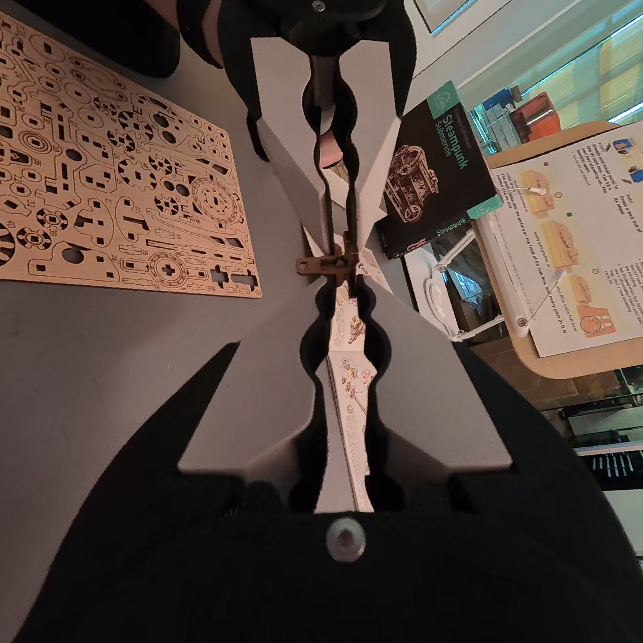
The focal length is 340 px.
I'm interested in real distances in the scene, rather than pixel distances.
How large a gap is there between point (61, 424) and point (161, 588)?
15.3 cm

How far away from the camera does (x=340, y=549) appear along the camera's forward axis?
0.181ft

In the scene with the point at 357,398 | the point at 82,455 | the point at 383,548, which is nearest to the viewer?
the point at 383,548

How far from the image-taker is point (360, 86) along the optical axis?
0.14 meters

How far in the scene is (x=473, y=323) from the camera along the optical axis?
9.413ft

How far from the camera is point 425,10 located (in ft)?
8.41

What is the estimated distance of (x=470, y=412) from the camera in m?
0.07

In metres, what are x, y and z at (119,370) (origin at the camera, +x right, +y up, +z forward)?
(-0.106, -0.025, 0.191)

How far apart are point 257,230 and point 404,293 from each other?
0.28 meters

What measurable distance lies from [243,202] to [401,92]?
188mm

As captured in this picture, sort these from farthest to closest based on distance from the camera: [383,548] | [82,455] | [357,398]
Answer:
[357,398] > [82,455] > [383,548]

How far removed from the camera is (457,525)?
2.03 inches

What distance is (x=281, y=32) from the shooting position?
0.492ft

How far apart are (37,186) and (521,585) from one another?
0.820 feet

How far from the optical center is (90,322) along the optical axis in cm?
18.8

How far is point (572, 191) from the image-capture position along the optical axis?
426 mm

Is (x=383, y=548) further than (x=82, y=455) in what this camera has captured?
No

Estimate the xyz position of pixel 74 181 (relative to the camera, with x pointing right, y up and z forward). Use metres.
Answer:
(-0.139, 0.081, 0.202)

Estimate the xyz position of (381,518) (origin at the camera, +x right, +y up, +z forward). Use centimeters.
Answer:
(1.0, -3.1, 5.4)

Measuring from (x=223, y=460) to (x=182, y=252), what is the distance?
0.660ft

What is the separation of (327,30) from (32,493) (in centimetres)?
24.2

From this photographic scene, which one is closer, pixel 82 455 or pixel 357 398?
pixel 82 455
